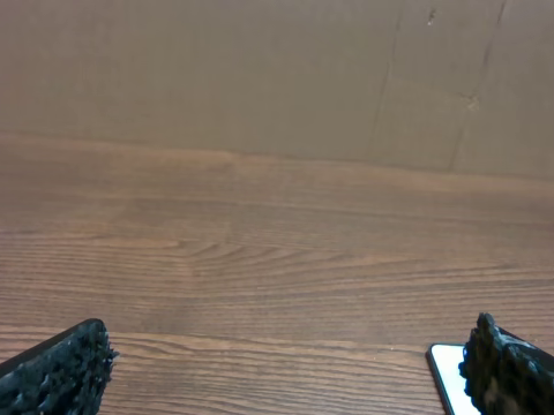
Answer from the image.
Work out how far left or right the phone is from the claw.
(A) left: 5 in
(B) right: 5 in
Answer: B
Moving forward 10 in along where it's aimed, does the hand stay short of the phone?
(A) No
(B) Yes
Answer: A
How far above or below the gripper's pointing line is the phone in the wrist camera image?
(A) up: 6 in
(B) down: 6 in
Answer: B
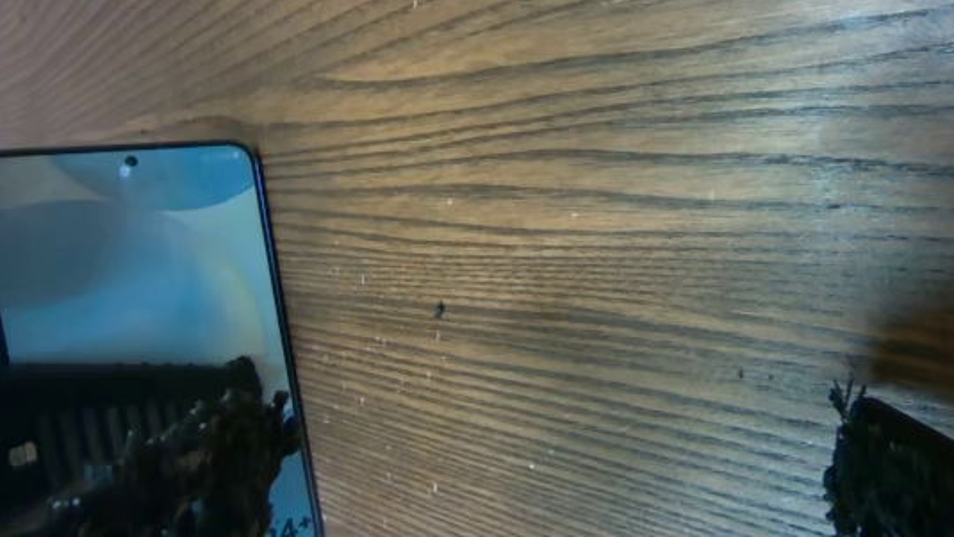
Work out how far left or right the phone is from the claw.
(A) left: 5 in
(B) right: 5 in
Answer: A
Moving forward 8 in along where it's aimed, does the hand stay short of the phone?
(A) Yes
(B) No
Answer: B
